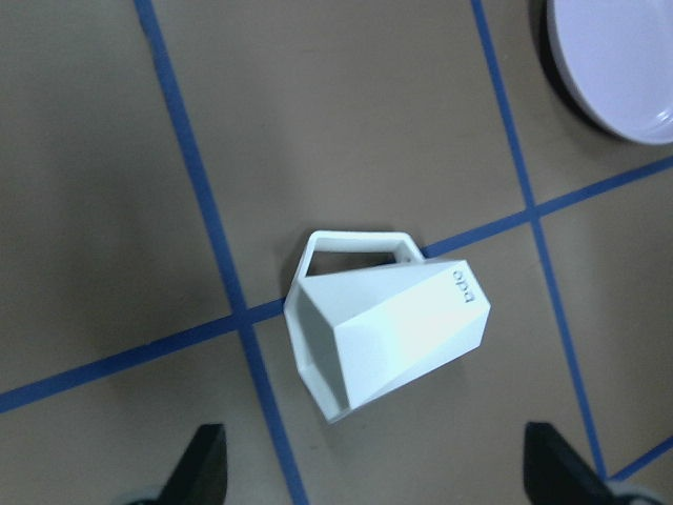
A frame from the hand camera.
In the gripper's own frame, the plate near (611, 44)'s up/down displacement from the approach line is 20.8 cm up.
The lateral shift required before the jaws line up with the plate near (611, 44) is 21.9 cm right.
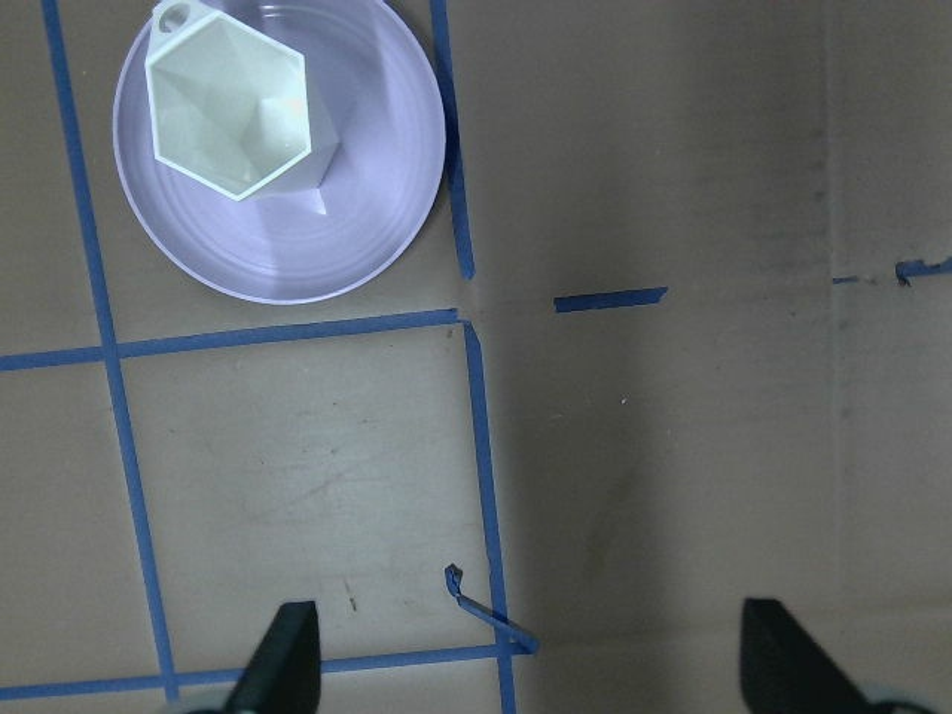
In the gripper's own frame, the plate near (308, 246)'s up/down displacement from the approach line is 10.0 cm up.
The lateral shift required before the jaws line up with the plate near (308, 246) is 12.2 cm left.
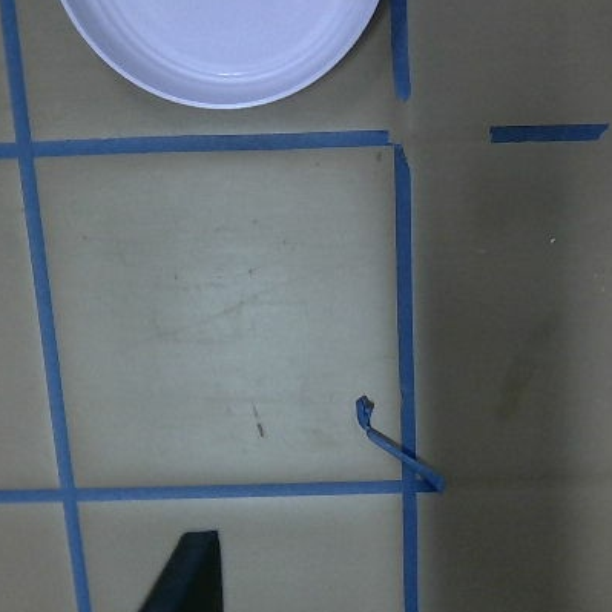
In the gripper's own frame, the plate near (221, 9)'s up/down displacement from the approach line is 19.2 cm up.
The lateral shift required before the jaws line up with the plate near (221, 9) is 11.2 cm left.
